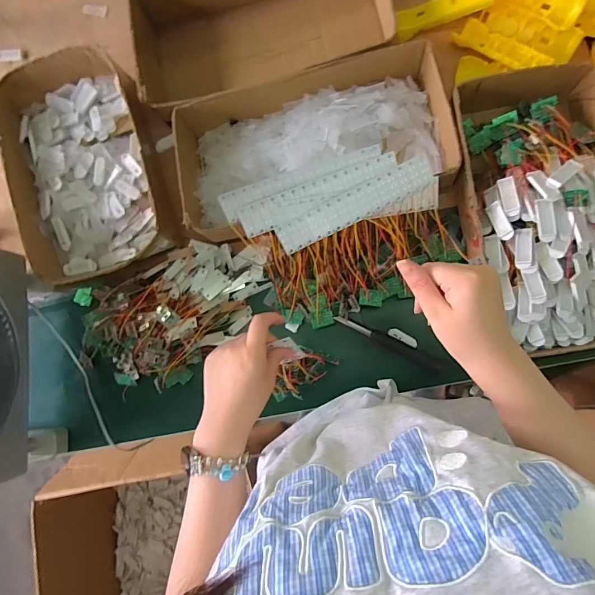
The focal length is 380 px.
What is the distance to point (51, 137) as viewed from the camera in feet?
2.35

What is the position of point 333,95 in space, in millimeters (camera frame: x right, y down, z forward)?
(60, -324, 637)

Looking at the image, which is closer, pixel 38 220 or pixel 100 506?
pixel 38 220

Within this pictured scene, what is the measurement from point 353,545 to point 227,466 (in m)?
0.18

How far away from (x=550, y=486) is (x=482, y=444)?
45mm

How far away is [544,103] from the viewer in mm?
584

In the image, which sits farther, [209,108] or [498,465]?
[209,108]

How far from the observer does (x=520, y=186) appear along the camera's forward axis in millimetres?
544

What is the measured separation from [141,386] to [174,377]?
0.07m

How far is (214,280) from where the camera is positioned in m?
0.65

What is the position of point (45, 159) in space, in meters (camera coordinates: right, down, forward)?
(-0.433, -0.236, 0.701)

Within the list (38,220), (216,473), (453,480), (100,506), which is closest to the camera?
(453,480)

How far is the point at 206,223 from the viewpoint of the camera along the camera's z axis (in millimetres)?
642

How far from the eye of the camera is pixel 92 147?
28.02 inches

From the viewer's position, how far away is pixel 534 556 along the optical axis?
0.17m

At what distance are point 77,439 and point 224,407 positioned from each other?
1.617 feet

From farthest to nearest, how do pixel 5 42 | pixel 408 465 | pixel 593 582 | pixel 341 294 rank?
pixel 5 42
pixel 341 294
pixel 408 465
pixel 593 582

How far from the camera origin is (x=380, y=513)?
21.5 cm

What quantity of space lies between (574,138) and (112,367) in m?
0.82

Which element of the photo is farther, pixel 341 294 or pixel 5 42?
pixel 5 42

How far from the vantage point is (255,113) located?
2.263 ft

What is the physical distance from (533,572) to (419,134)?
60.5cm

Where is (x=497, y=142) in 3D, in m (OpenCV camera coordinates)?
(0.307, -0.235, 0.587)
